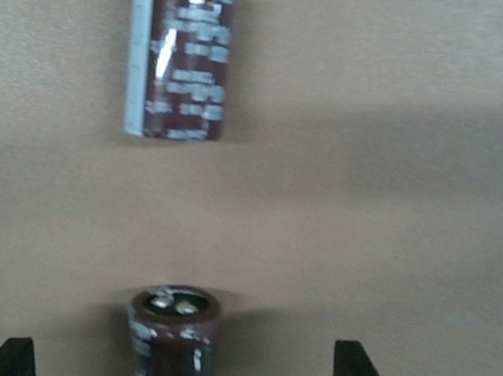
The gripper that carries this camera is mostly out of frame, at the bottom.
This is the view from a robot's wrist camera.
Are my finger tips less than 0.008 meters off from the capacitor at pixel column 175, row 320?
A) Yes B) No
B) No
